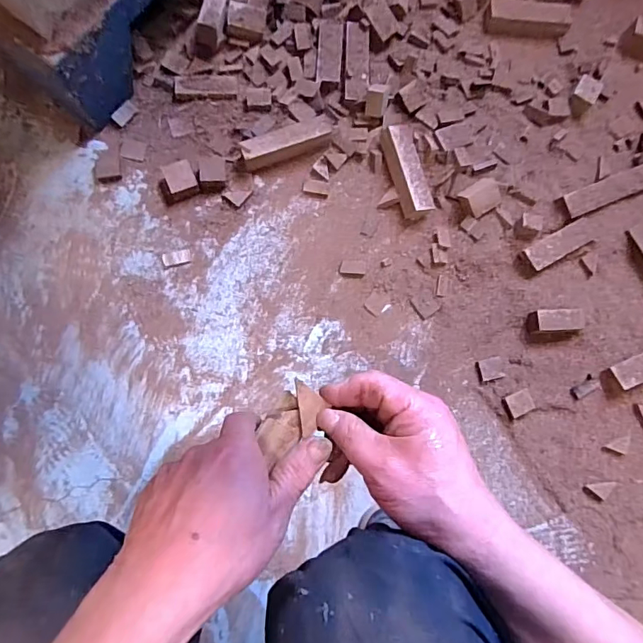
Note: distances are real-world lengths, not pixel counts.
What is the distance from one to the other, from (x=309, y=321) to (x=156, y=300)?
0.700 ft

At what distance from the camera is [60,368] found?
24.06 inches

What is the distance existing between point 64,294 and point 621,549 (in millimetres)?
832

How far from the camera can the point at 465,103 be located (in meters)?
0.709

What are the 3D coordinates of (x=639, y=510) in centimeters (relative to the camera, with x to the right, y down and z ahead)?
(44.1, 26.2, 64.2)

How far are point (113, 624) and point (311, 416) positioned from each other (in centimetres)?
15.0

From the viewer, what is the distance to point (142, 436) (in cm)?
61.1

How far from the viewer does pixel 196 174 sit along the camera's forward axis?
0.655 meters

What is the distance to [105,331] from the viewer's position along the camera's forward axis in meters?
0.629

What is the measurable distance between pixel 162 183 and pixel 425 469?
56.2 cm

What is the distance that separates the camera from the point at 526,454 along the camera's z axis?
0.645 m

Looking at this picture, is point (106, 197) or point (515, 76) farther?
point (515, 76)

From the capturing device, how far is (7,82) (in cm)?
66.9

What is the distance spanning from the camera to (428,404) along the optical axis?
0.281m

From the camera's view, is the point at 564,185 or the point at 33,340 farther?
the point at 564,185

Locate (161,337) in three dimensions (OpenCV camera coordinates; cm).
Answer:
(-21.8, 2.2, 63.3)

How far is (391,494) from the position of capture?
0.267 meters

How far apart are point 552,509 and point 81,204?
2.558ft

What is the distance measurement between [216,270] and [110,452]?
277 mm

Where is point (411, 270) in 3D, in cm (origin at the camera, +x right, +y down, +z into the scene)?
(13.1, -7.3, 67.1)
